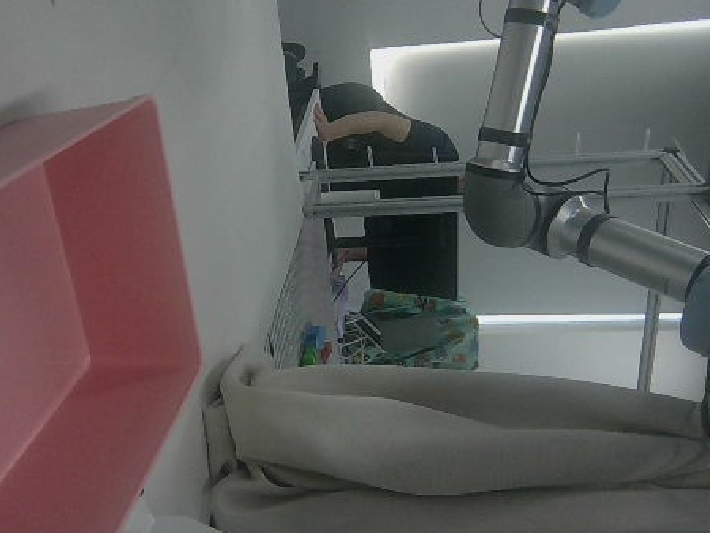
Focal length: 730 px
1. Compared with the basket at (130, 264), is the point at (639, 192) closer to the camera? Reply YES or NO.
NO.
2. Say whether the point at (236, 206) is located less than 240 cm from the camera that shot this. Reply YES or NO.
YES.
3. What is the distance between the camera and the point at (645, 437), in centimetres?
It's 97.1 cm away.
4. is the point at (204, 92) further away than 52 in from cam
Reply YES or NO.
NO.
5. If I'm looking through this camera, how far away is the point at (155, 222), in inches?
That's 22.4 in.
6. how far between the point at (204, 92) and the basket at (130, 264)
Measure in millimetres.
Roughly 483 mm in a straight line.
